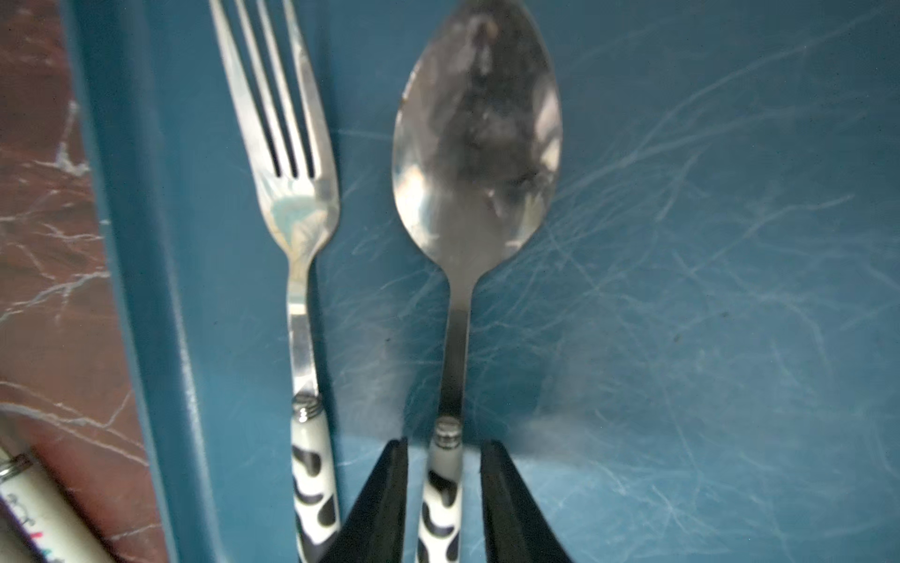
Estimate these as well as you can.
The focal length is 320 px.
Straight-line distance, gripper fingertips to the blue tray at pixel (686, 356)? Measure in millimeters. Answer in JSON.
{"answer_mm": 74}
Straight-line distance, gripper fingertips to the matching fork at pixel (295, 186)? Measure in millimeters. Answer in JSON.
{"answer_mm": 84}
